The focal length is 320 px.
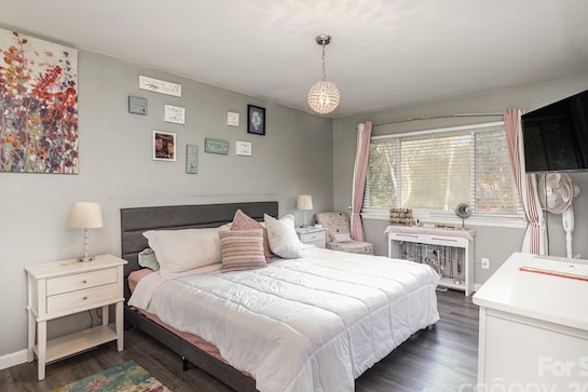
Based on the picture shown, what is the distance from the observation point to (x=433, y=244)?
436cm

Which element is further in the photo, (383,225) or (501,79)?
(383,225)

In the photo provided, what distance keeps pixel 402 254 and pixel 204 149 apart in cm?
325

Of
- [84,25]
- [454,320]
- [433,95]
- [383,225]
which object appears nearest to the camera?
[84,25]

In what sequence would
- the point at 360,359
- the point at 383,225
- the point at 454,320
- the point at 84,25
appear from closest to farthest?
the point at 360,359
the point at 84,25
the point at 454,320
the point at 383,225

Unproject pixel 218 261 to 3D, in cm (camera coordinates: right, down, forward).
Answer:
(-73, 64, 315)

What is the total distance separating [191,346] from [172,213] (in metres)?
1.52

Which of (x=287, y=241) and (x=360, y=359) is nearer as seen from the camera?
(x=360, y=359)

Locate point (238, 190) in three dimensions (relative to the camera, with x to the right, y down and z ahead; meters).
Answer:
(-0.71, -0.07, 4.17)

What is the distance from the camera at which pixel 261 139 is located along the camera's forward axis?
445 cm

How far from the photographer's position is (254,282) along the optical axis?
2.56 meters

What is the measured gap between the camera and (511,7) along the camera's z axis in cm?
211

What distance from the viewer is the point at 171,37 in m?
2.65

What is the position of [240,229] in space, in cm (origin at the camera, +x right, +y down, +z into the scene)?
(-55, 34, 330)

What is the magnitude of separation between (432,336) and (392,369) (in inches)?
29.5

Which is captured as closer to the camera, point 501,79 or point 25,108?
point 25,108

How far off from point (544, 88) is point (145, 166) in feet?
15.0

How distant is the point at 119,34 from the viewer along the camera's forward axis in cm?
261

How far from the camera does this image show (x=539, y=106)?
11.9 feet

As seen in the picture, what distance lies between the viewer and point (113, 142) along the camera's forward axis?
121 inches

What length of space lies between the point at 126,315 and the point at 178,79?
97.7 inches

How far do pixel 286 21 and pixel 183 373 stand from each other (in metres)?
2.71

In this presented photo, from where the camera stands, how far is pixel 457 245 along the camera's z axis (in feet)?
13.1
